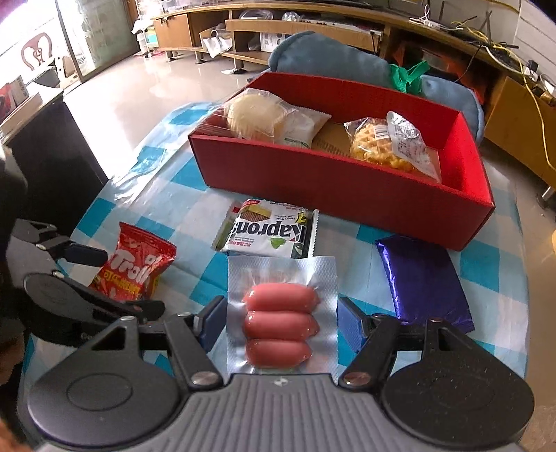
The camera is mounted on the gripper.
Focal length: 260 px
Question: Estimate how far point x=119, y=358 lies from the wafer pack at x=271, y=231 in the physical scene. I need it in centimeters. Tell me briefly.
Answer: Estimated: 17.4cm.

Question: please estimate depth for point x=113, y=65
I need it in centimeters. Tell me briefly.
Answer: 174.7cm.

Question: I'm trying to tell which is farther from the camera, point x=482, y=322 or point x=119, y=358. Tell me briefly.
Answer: I think point x=482, y=322.

